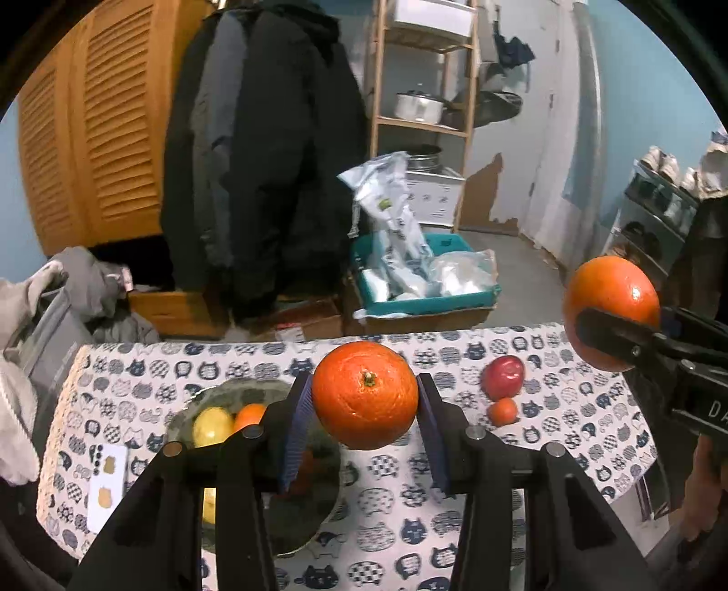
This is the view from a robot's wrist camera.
distance from the small orange fruit at (249, 416) to the cat-print cloth at (387, 500) is roughly 19.2 centimeters
The camera's distance to the dark bowl at (300, 518) comes out to 25.4 centimeters.
A straight line from the dark bowl at (300, 518) to the wooden shelf at (425, 126) would be 91.0 centimeters long.
